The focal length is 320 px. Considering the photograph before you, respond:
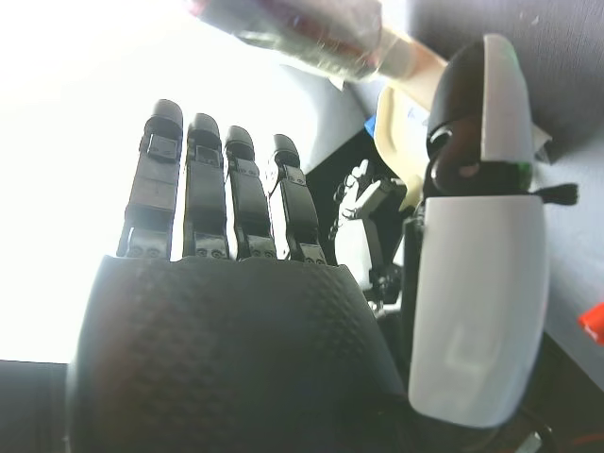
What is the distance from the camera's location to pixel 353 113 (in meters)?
0.575

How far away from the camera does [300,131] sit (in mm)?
554

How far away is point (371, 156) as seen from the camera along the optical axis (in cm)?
64.3

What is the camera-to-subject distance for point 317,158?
0.596m

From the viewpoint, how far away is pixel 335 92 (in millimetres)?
540

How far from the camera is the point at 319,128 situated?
565 millimetres
